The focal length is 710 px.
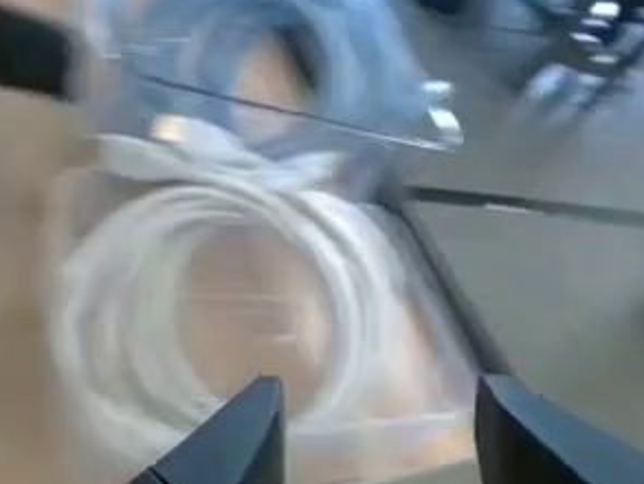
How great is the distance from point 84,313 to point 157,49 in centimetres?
20.1

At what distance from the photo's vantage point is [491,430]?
105 mm

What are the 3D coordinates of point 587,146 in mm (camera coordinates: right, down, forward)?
(1272, -454, 3438)

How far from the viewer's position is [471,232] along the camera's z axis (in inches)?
93.24

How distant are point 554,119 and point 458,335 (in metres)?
3.188

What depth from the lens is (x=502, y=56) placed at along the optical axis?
141.50 inches

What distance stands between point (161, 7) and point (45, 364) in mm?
235

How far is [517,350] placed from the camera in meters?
2.050

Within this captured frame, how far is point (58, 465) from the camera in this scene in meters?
0.304

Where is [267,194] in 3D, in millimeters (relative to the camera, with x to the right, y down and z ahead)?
(-26, -22, 340)

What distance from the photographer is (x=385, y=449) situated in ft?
1.316

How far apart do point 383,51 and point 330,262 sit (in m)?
0.199

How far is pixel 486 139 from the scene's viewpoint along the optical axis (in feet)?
9.592

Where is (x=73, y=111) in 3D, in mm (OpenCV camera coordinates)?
(-159, -83, 466)

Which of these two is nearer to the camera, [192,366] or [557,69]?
[192,366]

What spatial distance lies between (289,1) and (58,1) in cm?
19.3

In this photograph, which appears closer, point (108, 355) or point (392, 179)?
point (108, 355)

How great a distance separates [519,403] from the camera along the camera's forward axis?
9.7cm

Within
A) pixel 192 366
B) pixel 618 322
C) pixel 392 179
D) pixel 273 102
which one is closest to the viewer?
pixel 192 366

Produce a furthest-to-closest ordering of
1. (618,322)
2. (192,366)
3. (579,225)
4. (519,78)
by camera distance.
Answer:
(519,78)
(579,225)
(618,322)
(192,366)

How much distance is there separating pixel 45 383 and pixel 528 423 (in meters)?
0.287

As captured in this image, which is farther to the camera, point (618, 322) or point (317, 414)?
point (618, 322)

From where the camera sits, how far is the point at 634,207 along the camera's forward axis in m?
3.188
